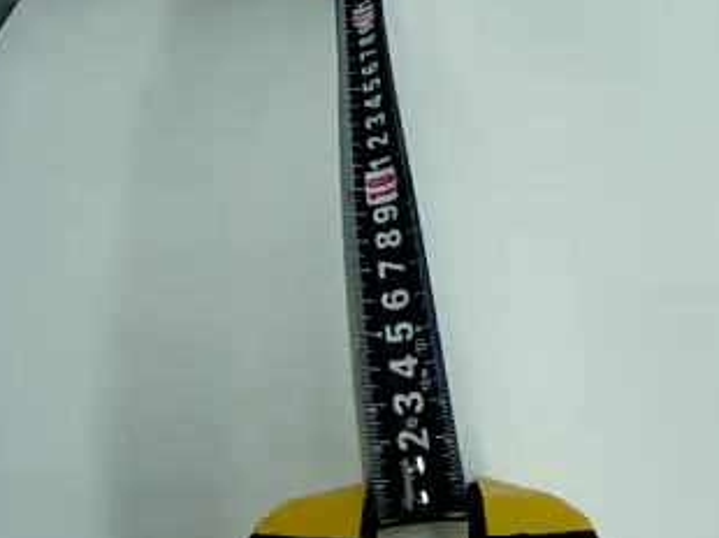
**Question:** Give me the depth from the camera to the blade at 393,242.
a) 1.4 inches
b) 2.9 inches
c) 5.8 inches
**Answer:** c) 5.8 inches

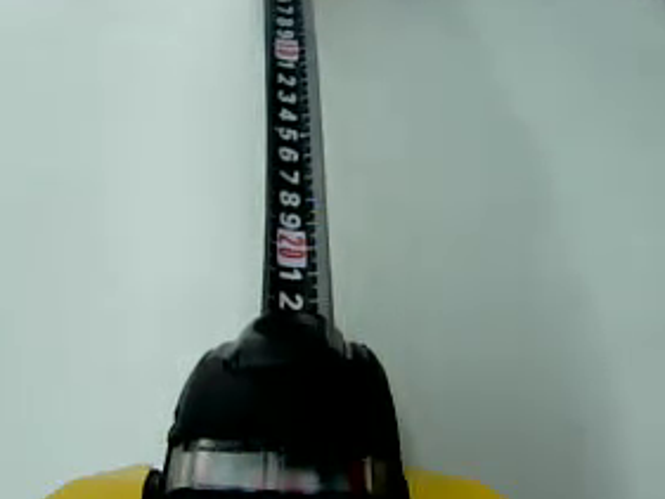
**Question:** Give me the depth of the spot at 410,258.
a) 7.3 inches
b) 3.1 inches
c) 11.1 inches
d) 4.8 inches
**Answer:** a) 7.3 inches

